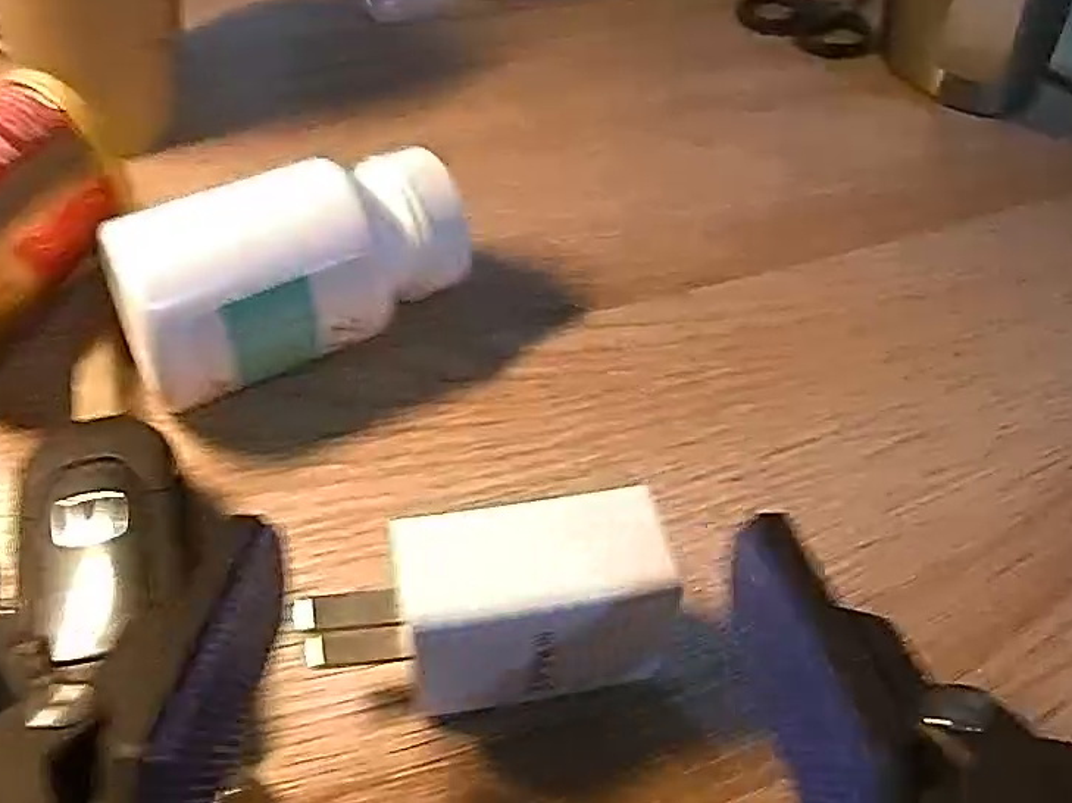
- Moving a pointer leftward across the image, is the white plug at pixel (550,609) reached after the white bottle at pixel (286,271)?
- no
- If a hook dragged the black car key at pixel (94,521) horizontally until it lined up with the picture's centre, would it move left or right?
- right
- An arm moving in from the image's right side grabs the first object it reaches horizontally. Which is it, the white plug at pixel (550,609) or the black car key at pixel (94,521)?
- the white plug
